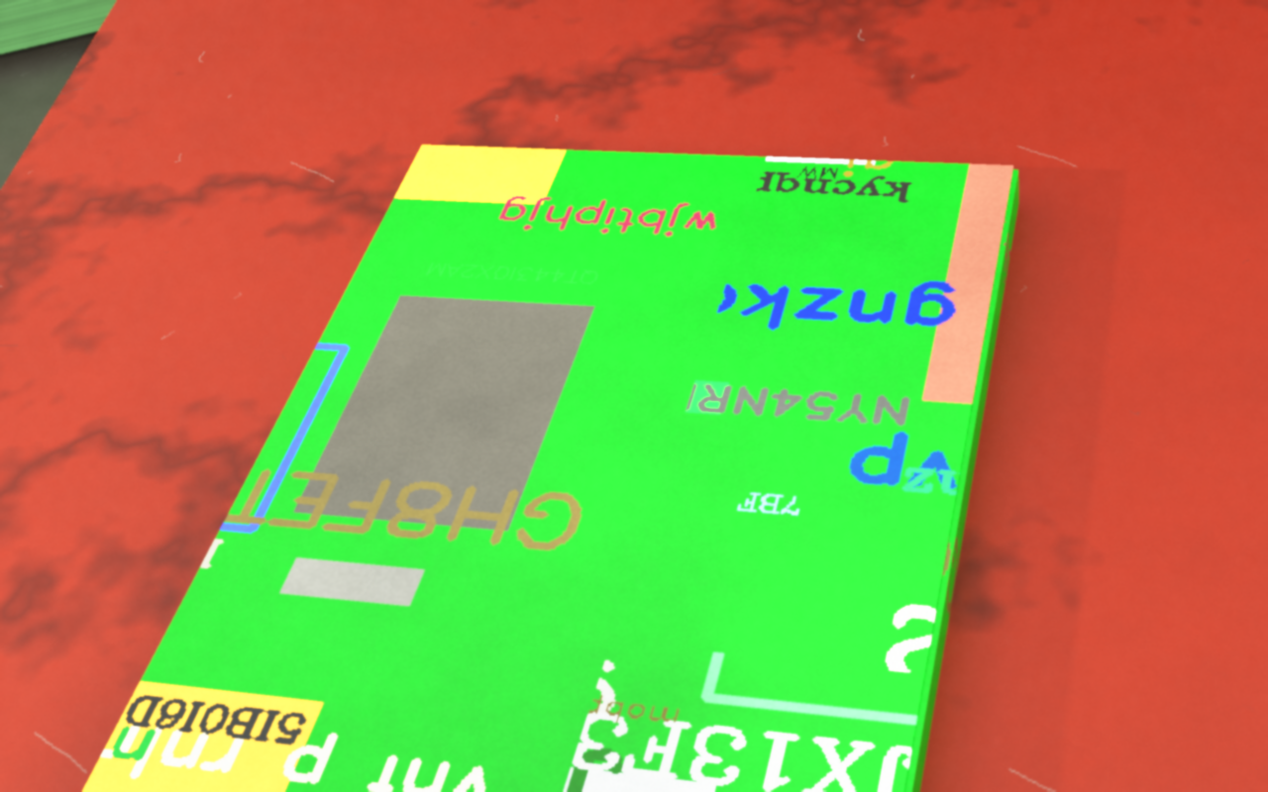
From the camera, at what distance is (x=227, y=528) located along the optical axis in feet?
1.190

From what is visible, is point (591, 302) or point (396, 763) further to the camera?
point (591, 302)

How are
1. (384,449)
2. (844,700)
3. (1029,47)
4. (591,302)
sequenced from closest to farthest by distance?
1. (844,700)
2. (384,449)
3. (591,302)
4. (1029,47)

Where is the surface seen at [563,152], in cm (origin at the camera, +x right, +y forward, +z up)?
(-1.5, 43.6, 5.3)

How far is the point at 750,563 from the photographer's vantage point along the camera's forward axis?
34.0 centimetres

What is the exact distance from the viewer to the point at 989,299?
1.251ft

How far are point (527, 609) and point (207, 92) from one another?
207 mm

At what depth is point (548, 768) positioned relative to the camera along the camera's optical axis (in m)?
0.313

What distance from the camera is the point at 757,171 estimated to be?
42.1 cm

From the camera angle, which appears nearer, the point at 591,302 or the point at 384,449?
the point at 384,449

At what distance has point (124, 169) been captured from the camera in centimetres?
47.1

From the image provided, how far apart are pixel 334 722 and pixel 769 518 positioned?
0.267ft

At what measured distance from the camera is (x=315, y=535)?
1.176 feet

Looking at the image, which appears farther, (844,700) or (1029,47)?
(1029,47)

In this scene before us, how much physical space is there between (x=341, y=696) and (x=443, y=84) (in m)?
0.195

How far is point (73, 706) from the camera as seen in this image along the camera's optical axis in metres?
0.349

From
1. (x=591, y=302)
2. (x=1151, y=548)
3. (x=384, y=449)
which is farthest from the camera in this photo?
(x=591, y=302)

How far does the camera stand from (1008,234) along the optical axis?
40.0 centimetres

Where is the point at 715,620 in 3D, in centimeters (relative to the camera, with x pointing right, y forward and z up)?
(1.3, 33.1, -3.7)

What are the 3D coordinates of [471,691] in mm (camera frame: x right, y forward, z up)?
(-26, 327, -48)

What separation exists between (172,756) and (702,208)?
15.9 cm

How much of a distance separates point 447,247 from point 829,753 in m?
0.154

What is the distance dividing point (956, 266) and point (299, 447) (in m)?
0.130
